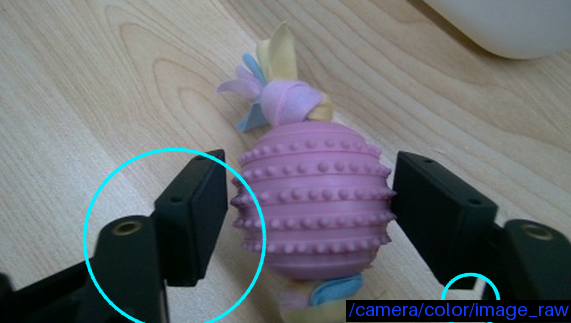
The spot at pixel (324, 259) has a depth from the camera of 3.0 in.
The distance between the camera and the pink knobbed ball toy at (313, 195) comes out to 2.9 in.
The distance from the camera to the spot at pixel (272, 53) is 4.0 in.
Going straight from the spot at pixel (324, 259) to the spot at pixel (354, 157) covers 1.1 in.
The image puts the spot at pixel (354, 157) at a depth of 3.2 in.
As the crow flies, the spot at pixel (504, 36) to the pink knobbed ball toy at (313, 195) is 5.2 in.
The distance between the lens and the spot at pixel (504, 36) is 5.3 in.
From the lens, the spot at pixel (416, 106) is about 5.9 in away.
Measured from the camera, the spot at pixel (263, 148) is 3.3 in away.
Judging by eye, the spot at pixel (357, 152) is 3.2 in from the camera.
